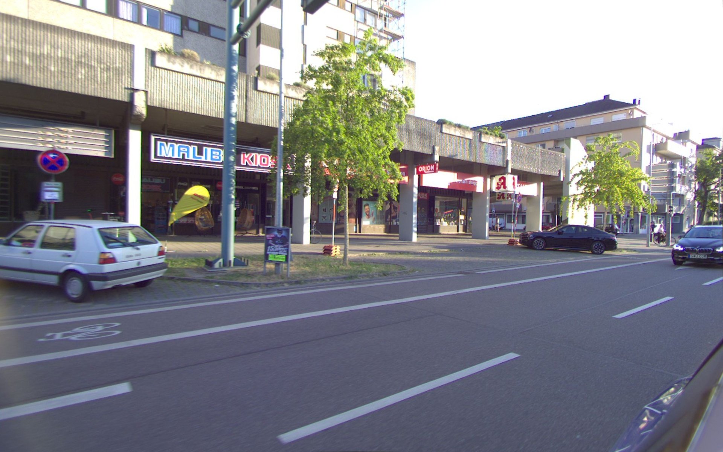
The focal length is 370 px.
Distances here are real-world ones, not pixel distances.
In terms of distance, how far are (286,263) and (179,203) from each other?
503 cm

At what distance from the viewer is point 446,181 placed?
23.4m

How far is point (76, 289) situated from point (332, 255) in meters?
8.49

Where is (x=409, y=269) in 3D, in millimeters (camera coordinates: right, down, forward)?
(1630, 1430, 11560)

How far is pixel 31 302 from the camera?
22.0 feet

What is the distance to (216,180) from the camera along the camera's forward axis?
2077cm

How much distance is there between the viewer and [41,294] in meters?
7.24

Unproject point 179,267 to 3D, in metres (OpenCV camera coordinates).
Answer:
(-4.77, 1.18, 10.06)

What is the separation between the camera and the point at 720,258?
528 inches

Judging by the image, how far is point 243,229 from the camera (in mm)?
21645

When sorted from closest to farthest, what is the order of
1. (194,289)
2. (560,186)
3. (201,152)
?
(194,289)
(201,152)
(560,186)

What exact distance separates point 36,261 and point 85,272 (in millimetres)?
1165

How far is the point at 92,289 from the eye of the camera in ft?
22.4

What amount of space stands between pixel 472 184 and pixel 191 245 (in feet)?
58.3

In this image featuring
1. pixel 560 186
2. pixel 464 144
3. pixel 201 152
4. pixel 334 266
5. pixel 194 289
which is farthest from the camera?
pixel 560 186

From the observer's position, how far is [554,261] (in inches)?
588

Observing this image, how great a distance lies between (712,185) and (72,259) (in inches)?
3637

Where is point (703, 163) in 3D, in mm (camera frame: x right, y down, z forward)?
(56258, -9041, 60579)

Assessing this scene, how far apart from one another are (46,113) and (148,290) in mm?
12391

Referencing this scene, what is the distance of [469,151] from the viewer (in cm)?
2235

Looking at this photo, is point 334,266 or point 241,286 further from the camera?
point 334,266

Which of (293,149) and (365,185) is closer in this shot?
(293,149)
